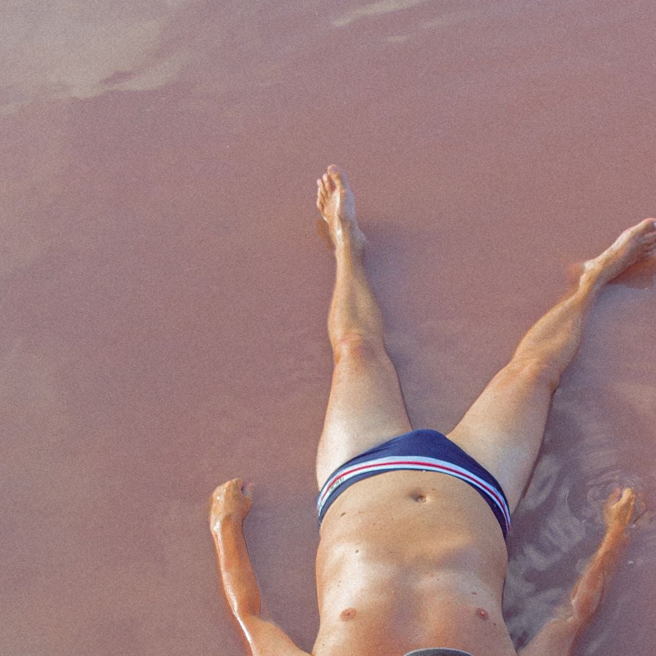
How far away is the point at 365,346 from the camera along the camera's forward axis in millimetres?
3372

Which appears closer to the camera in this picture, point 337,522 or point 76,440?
point 337,522

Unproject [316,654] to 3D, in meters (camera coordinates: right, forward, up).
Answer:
(-0.03, 2.58, -0.80)

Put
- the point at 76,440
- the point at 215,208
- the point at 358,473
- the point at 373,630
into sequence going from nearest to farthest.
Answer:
the point at 373,630 < the point at 358,473 < the point at 76,440 < the point at 215,208

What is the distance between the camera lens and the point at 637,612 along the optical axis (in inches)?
115

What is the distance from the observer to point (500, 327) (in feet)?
12.0

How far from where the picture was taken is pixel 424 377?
3514 mm

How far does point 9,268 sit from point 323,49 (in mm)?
1690

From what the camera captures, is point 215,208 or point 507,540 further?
point 215,208

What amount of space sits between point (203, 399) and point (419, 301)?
2.74 feet

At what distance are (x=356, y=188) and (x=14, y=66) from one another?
1680 mm

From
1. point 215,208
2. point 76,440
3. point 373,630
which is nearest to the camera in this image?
point 373,630

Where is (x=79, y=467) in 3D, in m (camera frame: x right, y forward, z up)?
(-0.77, 3.37, -0.44)

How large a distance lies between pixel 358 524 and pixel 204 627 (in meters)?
0.60

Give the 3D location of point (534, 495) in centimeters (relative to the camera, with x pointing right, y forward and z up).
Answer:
(63, 317, -51)

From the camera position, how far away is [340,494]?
2.91 m

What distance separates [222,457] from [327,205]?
1.08 m

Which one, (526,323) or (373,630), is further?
(526,323)

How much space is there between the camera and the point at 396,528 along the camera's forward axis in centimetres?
267

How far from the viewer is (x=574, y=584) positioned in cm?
295

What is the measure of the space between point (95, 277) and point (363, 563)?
175 cm

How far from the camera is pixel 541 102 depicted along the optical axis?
4380mm

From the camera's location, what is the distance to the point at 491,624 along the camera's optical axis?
2.53m
